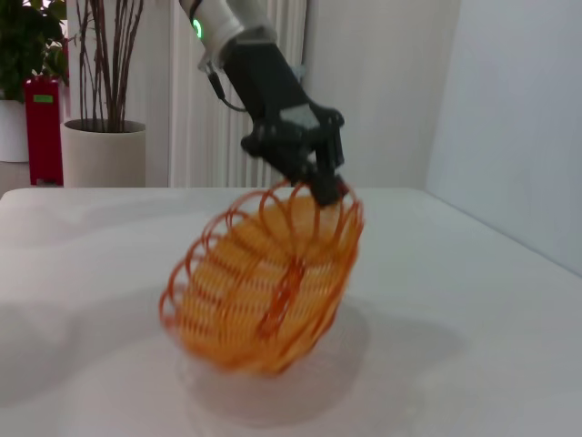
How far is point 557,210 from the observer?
62.5 cm

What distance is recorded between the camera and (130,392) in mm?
348

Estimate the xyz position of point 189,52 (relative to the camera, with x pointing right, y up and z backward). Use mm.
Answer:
(-350, 544, -1801)

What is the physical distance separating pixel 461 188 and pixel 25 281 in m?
0.583

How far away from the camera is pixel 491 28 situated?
2.428ft

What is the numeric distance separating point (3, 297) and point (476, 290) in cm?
42.1

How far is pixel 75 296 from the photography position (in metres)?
0.460

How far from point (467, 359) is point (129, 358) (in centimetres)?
24.8

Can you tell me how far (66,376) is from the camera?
36.1 centimetres

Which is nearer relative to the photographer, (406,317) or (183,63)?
(406,317)

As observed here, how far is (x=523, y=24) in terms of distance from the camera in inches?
26.76

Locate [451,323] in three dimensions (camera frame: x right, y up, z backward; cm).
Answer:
(13.1, -8.8, -47.0)

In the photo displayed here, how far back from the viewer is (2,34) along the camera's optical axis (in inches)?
109.62

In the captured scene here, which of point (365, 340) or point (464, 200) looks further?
point (464, 200)

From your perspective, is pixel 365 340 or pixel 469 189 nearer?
pixel 365 340

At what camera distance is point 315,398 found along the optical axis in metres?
0.359

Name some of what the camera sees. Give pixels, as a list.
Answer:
- basket (265, 291)
- potted plant (101, 137)

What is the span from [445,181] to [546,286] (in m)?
0.313
